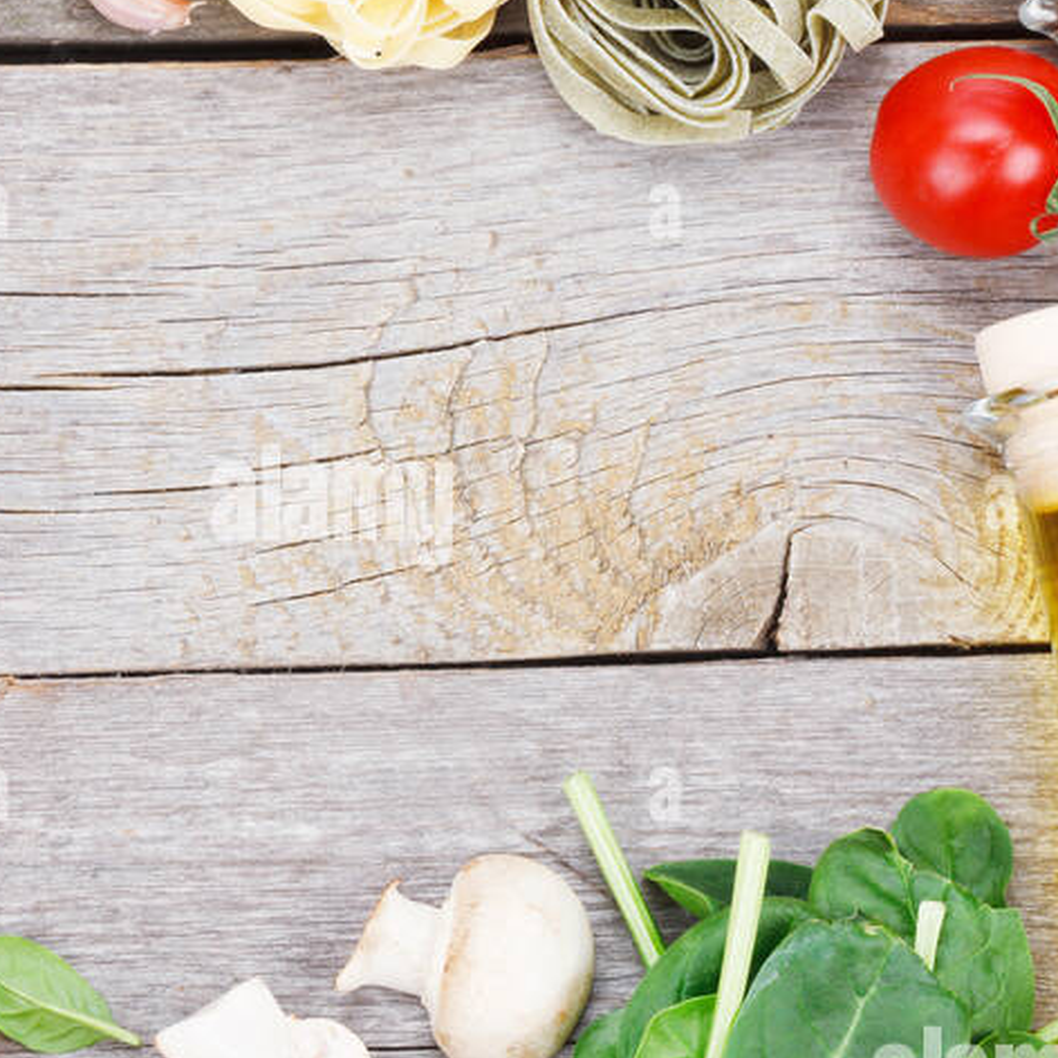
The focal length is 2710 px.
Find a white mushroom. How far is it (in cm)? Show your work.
Position in the image: (487, 962)
Opposite edges: (362, 942), (592, 980)
Size in the image = √((592 − 362)² + (980 − 942)²) = 233 px
True size ≈ 4.0 cm
Distance = focal length × true size ÷ size in the image = 2710 × 4.0 ÷ 233 = 46.5 cm
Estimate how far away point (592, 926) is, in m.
0.470
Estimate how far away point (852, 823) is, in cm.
47.4
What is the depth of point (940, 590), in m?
0.476
